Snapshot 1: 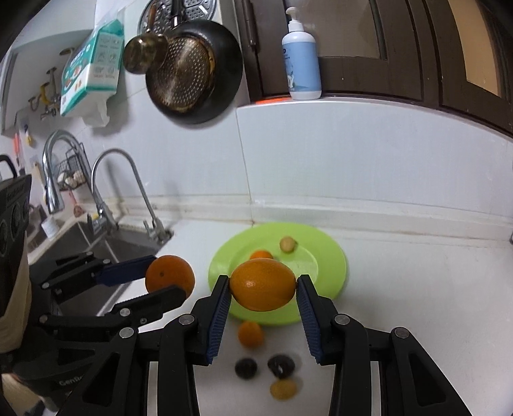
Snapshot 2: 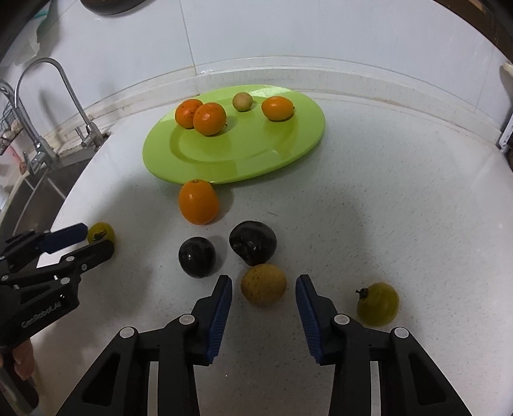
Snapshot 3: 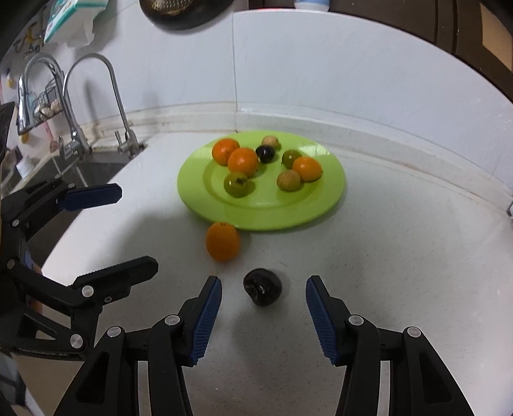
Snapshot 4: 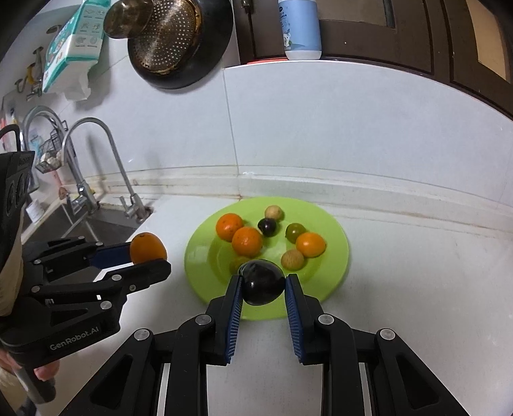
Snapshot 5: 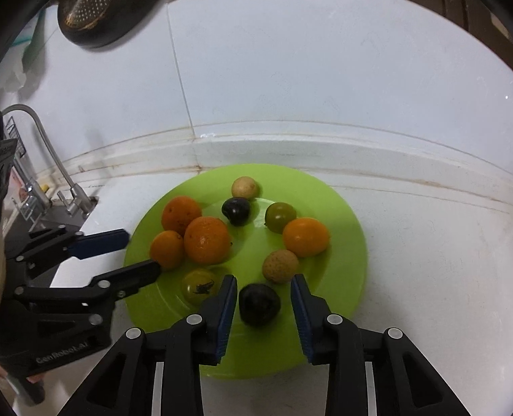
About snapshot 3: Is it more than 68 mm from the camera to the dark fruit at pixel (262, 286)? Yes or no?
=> yes
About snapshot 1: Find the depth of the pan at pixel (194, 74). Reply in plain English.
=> The depth is 292 mm.
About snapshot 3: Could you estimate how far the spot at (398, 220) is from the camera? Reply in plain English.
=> Depth: 215 mm.
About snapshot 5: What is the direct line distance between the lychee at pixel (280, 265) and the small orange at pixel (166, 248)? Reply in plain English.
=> approx 90 mm
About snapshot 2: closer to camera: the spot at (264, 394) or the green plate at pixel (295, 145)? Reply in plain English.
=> The spot at (264, 394) sits closer.
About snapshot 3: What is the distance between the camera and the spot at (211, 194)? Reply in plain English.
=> Estimated at 240 mm.
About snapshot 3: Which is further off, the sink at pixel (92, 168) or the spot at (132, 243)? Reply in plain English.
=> The sink at pixel (92, 168) is farther.
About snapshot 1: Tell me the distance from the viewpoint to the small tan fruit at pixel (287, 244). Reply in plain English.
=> It's roughly 340 mm from the lens.
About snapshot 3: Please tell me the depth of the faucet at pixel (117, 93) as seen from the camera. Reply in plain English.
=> I'd estimate 292 mm.
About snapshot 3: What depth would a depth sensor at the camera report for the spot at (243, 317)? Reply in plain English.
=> I'd say 148 mm.
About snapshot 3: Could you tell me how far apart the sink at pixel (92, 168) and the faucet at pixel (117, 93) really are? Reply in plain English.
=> I get 210 mm.
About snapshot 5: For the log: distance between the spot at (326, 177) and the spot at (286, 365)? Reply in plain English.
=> Estimated: 211 mm.
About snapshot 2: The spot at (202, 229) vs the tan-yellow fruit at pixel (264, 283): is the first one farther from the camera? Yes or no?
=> yes
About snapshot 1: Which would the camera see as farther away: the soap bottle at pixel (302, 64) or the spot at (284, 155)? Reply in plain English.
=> The spot at (284, 155) lies farther out.
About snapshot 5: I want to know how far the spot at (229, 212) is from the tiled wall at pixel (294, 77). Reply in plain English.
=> 161 mm
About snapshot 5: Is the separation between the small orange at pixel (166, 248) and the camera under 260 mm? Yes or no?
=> yes
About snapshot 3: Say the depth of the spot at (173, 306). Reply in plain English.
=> Estimated at 154 mm.
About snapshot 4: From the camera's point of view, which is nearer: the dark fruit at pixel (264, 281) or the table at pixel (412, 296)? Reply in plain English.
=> Closer: the dark fruit
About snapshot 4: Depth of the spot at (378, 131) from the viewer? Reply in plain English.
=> It's 263 mm away.
